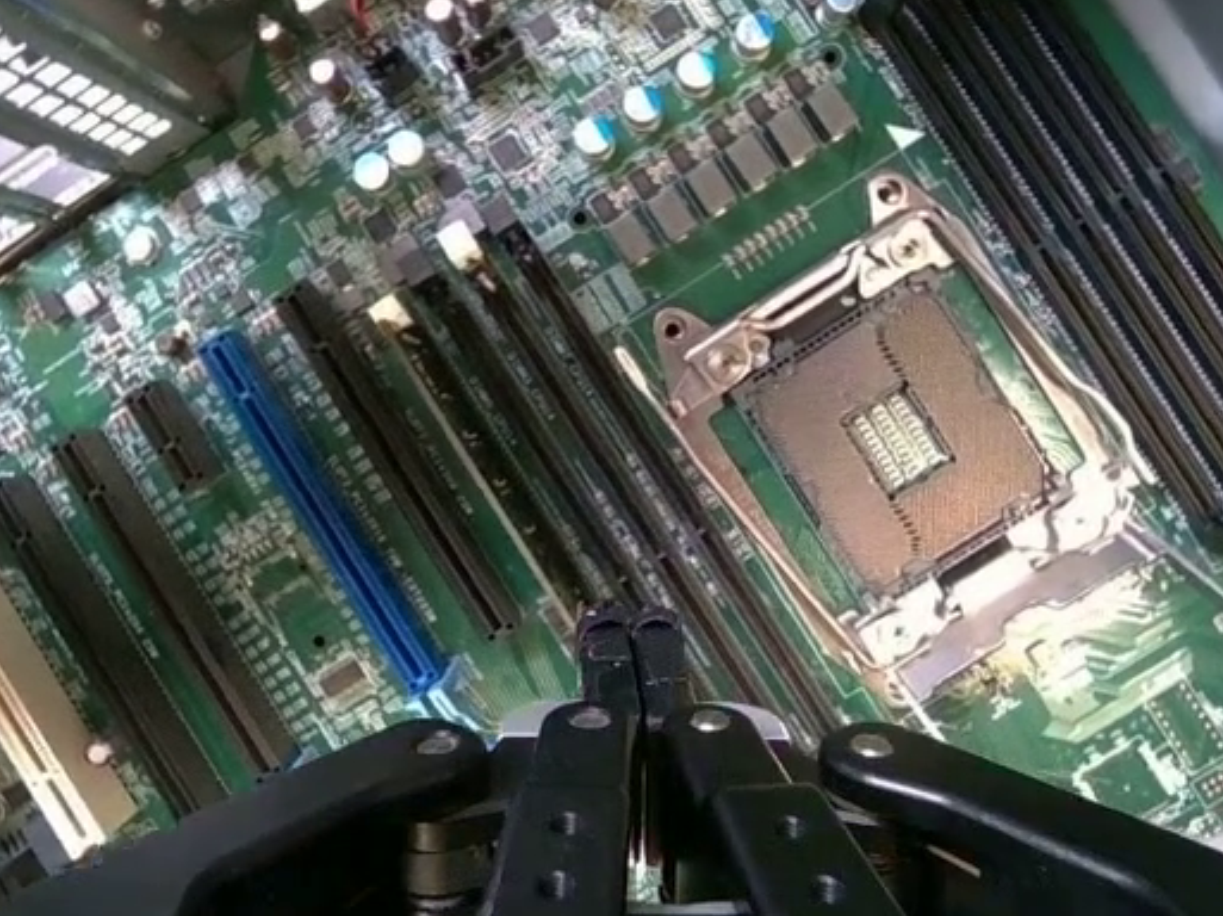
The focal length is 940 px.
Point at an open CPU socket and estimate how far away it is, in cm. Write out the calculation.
Location: (899, 447)
Endpoints: (784, 286), (1036, 604)
Size in pixels = √((1036 - 784)² + (604 - 286)²) = 406 px
Actual size ≈ 8.7 cm
Depth = focal length × actual size / size in pixels = 940 × 8.7 / 406 = 20.1 cm
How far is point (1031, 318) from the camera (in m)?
0.207
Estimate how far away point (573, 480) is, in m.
0.209
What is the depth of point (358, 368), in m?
0.209
